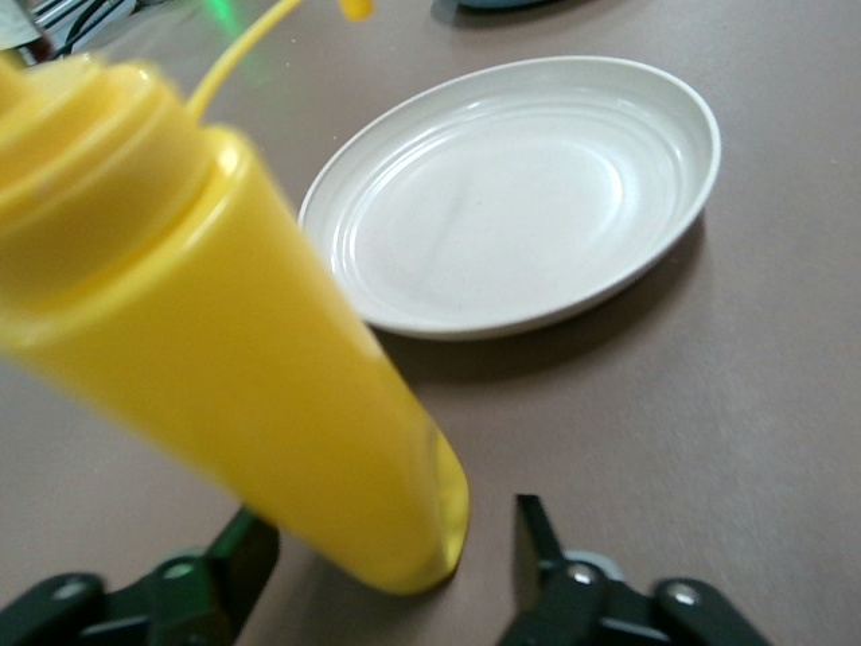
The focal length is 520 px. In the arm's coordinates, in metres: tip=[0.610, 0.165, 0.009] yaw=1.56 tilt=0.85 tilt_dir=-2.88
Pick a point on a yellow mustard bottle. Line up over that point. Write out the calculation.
Yellow mustard bottle: pixel (168, 295)
Going straight down, the gripper lands at: (399, 514)
Gap right in the picture ≈ 0.013 m (as if seen from straight overhead; perspective puts the point's pixel left of the landing spot)
Gap up in the picture ≈ -0.013 m (as if seen from straight overhead; perspective puts the point's pixel above the landing spot)
Picture right, in the arm's axes = (cos(yaw), sin(yaw)) = (cos(1.56), sin(1.56)) = (0.011, 1.000)
Picture up, in the arm's axes = (-sin(yaw), cos(yaw)) = (-1.000, 0.011)
Move = gap right × picture right + gap up × picture up = 0.013 × (0.011, 1.000) + (-0.013) × (-1.000, 0.011) = (0.013, 0.013) m
Target = tip + move = (0.610, 0.165) + (0.013, 0.013) = (0.623, 0.178) m
Length of the move = √(0.013² + 0.013²) = 0.018 m
Lined up before moving (within 0.02 m)? 0.018 < 0.02, so yes
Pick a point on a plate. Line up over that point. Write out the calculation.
Plate: pixel (515, 194)
Going straight down, the gripper lands at: (399, 514)
Gap right in the picture ≈ 0.054 m
Gap up in the picture ≈ 0.158 m
Picture right, in the arm's axes = (cos(yaw), sin(yaw)) = (cos(1.56), sin(1.56)) = (0.011, 1.000)
Picture up, in the arm's axes = (-sin(yaw), cos(yaw)) = (-1.000, 0.011)
Move = gap right × picture right + gap up × picture up = 0.054 × (0.011, 1.000) + 0.158 × (-1.000, 0.011) = (-0.157, 0.056) m
Target = tip + move = (0.610, 0.165) + (-0.157, 0.056) = (0.453, 0.221) m
Length of the move = √((-0.157)² + 0.056²) = 0.167 m
Lined up before moving (within 0.02 m)? 0.167 ≥ 0.02, so no
